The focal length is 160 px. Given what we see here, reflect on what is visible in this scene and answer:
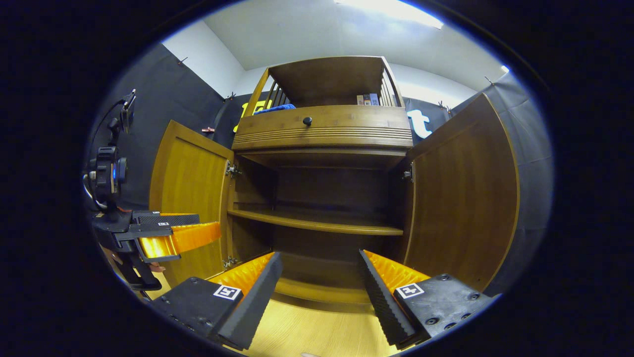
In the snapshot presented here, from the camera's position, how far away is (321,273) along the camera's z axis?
1.965 ft

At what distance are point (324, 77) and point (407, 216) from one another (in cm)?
80.6

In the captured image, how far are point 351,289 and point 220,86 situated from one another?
6.945ft

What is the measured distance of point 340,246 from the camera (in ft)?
2.305

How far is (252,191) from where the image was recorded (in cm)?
60.4

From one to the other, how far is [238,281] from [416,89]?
5.620 ft

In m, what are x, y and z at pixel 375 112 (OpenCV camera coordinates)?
(0.164, -0.225, 0.391)

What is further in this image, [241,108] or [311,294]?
[241,108]

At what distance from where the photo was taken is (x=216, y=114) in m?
0.982

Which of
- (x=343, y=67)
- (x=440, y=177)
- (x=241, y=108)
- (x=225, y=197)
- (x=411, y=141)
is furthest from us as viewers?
(x=241, y=108)

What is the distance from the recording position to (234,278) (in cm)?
8.2

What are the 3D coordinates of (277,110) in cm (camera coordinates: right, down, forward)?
(-13.8, -27.3, 47.4)

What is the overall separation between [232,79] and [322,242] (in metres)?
2.096

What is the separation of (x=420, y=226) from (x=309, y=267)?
0.583m

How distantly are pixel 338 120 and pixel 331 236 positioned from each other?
58.2 centimetres

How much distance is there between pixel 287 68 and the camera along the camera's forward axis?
598mm

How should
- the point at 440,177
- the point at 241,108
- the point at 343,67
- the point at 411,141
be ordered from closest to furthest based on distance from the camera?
the point at 440,177 < the point at 411,141 < the point at 343,67 < the point at 241,108

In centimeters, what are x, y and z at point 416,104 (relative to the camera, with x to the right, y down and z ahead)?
(76.3, -67.8, 91.3)

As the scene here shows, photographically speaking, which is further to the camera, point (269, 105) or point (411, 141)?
point (269, 105)

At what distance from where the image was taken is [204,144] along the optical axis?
13.99 inches

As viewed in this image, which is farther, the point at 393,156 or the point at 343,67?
the point at 343,67

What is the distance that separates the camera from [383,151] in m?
0.376

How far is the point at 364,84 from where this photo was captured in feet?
2.206
